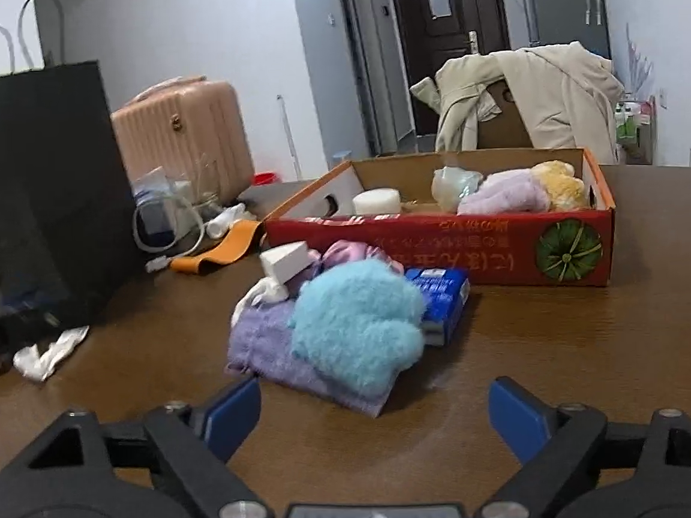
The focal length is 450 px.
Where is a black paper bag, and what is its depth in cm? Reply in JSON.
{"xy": [39, 187], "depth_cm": 39.9}
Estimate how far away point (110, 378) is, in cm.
35.3
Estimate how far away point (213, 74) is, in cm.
284.0
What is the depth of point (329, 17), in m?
2.93
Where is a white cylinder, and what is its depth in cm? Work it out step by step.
Pixel: (376, 201)
Opposite edges: (352, 203), (400, 200)
Size in the image = √((400 - 352)² + (203 - 200)²) = 48 px
Physical size ≈ 6.1 cm
Distance from the camera = focal length × physical size / size in the image = 450 × 6.1 / 48 = 57.2 cm
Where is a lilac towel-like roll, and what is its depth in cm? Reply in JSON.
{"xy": [504, 198], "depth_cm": 43.5}
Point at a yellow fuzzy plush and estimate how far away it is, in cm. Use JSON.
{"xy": [558, 187], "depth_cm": 43.9}
